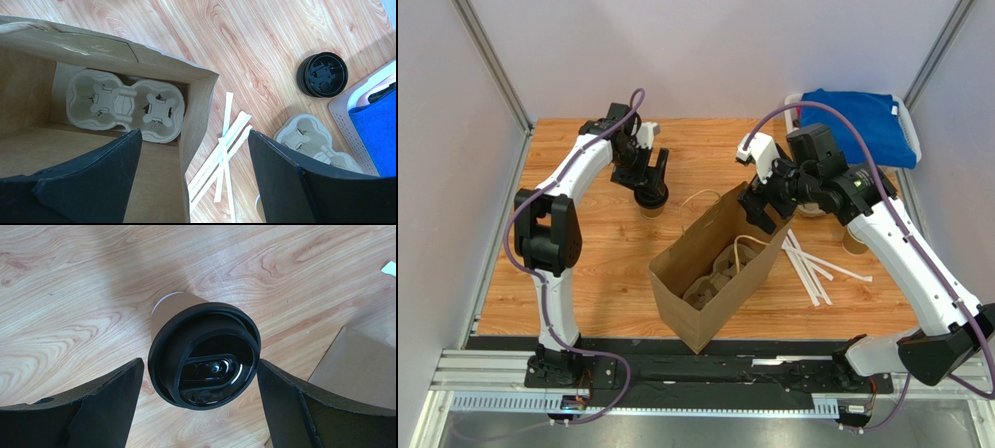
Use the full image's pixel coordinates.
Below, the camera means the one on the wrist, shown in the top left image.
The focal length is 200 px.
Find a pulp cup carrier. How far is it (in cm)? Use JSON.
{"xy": [123, 110], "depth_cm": 37.3}
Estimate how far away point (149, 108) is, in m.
0.39
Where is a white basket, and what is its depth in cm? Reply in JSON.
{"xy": [357, 97], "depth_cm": 34.4}
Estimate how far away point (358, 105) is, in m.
0.34
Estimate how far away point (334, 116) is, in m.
0.44
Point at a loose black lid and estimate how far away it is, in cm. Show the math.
Location: (322, 74)
Endpoints: (297, 74), (347, 74)
Apparent size = 347 − 297 = 50 px
Real size ≈ 9.8 cm
Depth = focal length × real size ÷ apparent size = 200 × 9.8 ÷ 50 = 39.2 cm
